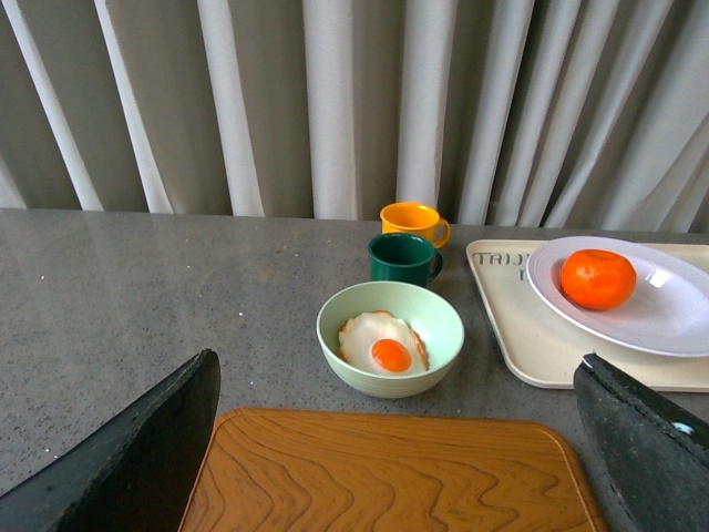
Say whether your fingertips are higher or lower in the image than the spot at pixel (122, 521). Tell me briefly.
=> In the image, the fingertips appear higher than the spot at pixel (122, 521).
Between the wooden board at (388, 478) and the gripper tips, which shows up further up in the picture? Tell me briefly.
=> In the picture, the gripper tips appear further up.
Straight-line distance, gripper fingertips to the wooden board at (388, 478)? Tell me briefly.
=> The straight-line distance between the gripper tips and the wooden board at (388, 478) is 9.9 in.
